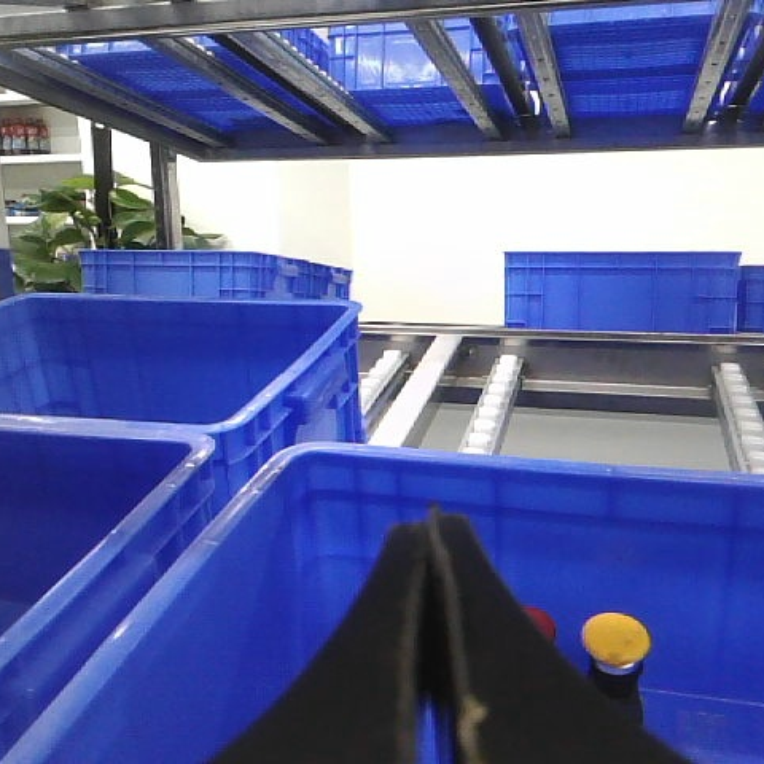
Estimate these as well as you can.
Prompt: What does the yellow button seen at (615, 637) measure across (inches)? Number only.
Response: 1.5

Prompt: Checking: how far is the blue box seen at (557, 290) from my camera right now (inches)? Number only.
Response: 59.1

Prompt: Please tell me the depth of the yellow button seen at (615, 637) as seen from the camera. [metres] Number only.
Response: 0.461

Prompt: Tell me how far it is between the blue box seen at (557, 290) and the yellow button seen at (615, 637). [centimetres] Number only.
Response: 109.4

